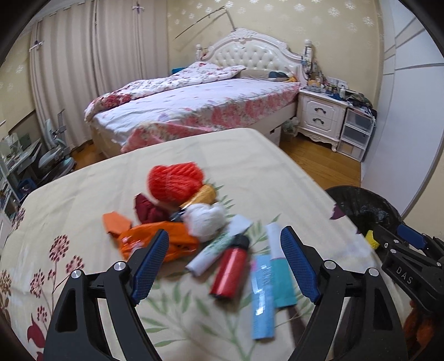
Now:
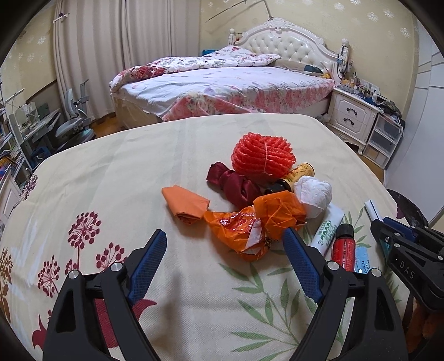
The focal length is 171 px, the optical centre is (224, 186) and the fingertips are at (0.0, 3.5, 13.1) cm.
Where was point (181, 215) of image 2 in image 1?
[112, 233]
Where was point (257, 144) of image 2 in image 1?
[159, 176]
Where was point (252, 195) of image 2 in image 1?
[154, 218]
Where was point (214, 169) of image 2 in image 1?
[138, 199]
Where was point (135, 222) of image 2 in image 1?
[89, 240]
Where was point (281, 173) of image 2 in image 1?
[181, 197]
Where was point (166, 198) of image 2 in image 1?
[104, 222]
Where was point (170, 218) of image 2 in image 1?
[108, 236]
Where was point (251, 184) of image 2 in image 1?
[155, 211]
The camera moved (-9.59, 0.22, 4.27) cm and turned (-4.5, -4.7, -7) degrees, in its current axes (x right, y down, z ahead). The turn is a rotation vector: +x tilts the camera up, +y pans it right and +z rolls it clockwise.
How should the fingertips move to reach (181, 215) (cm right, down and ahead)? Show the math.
Match in image 1: (112, 233)
Lens distortion: too large to triangulate
Estimated depth ≈ 14.6 cm
Right of the camera ≈ -3.8 cm
Down from the camera ≈ 2.6 cm
Offset = (right, down, depth) - fingertips = (-3.8, 2.6, 14.6) - (0.0, 3.5, 13.1) = (-3.8, -0.9, 1.5) cm
If I closed now, would that point be between the fingertips? no
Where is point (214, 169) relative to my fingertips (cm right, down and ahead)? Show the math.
Match in image 1: (138, 199)
Lens distortion: too large to triangulate
Estimated depth ≈ 19.2 cm
Right of the camera = (x - centre x) · depth / focal length = (214 - 224) · 19.2 / 171 = -1.1 cm
Down from the camera = (y - centre y) · depth / focal length = (169 - 186) · 19.2 / 171 = -1.9 cm
Offset = (right, down, depth) - fingertips = (-1.1, -1.9, 19.2) - (0.0, 3.5, 13.1) = (-1.1, -5.4, 6.1) cm
If I closed now, would that point be between the fingertips? no
